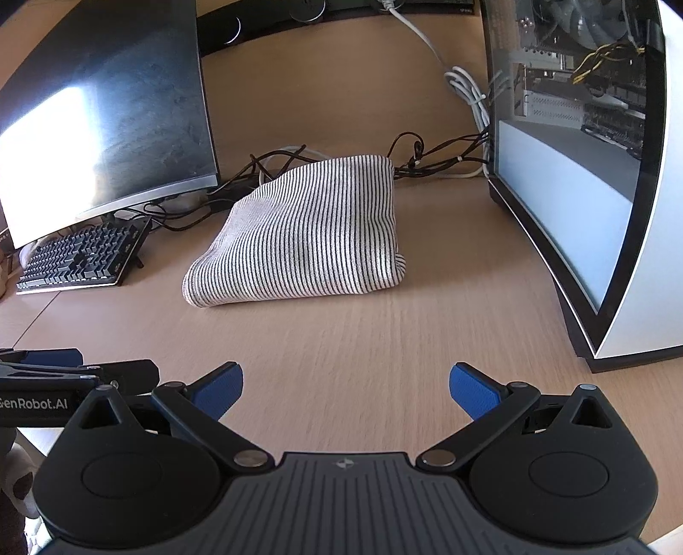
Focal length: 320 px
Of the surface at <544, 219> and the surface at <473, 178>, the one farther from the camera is the surface at <473, 178>.
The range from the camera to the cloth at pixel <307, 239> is 255 millimeters.
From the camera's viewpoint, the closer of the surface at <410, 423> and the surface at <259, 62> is the surface at <410, 423>.
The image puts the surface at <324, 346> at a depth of 238 millimeters.
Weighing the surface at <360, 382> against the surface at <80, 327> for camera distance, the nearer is the surface at <360, 382>.
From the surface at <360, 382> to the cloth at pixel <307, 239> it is 121 millimeters.
